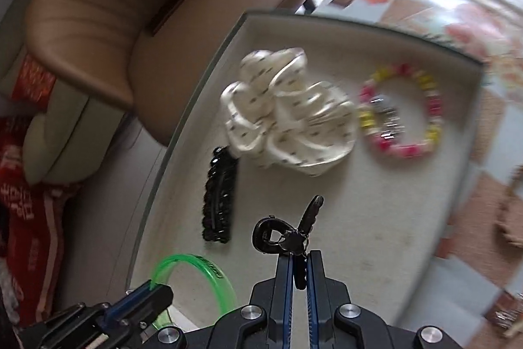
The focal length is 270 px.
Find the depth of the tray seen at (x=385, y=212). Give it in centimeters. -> 17.0 centimeters
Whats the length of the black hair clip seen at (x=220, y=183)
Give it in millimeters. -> 76 millimeters
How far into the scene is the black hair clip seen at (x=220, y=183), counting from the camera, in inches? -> 8.1 inches
